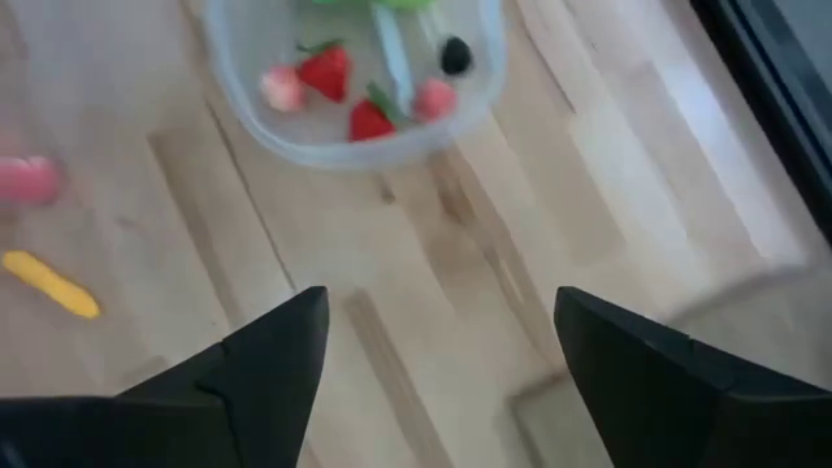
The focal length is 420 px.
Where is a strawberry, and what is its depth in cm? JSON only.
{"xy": [325, 69], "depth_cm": 26.4}
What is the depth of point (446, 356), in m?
0.278
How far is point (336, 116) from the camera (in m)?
0.290
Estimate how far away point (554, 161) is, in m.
0.302
